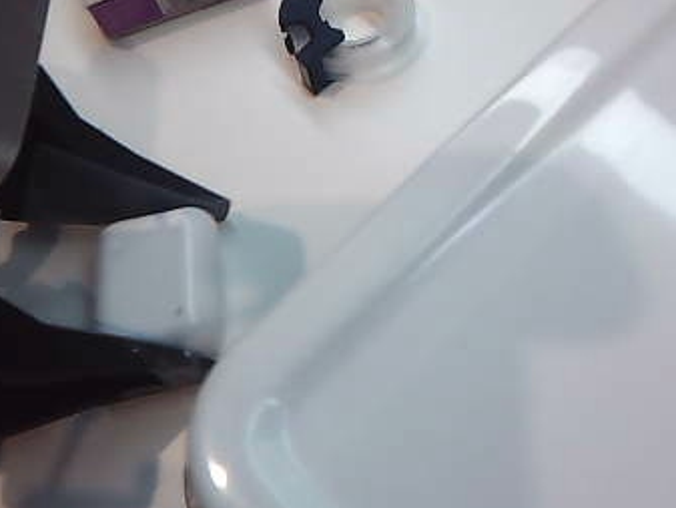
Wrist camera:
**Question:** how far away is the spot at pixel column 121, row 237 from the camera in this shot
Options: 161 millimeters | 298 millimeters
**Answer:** 298 millimeters

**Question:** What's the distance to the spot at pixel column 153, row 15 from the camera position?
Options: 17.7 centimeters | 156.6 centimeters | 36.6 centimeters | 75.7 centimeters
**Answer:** 36.6 centimeters

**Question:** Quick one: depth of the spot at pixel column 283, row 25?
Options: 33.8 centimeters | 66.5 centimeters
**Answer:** 33.8 centimeters

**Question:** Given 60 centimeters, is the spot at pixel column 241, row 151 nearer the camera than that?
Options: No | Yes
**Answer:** Yes

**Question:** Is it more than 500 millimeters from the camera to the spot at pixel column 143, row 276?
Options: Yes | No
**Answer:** No

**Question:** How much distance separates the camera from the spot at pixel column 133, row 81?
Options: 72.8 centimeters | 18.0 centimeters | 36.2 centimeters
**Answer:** 36.2 centimeters

